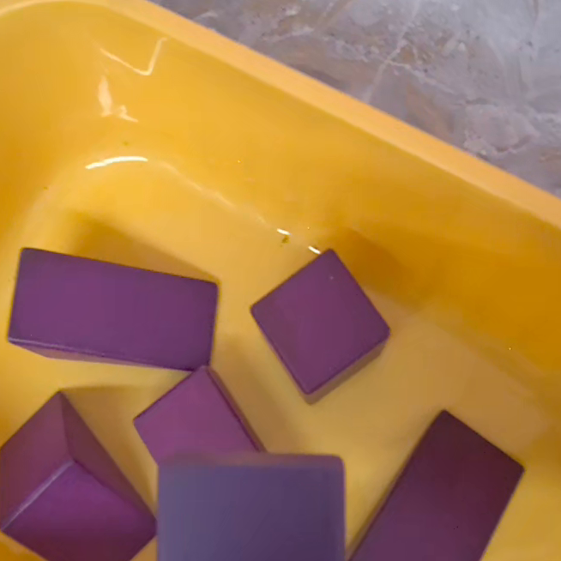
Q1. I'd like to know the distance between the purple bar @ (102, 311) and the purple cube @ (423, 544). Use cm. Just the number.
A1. 12

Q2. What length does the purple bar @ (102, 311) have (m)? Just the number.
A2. 0.06

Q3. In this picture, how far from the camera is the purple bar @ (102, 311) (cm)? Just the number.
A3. 18

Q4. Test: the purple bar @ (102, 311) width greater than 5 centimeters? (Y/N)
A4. N

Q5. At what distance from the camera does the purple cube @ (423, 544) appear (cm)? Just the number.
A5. 16

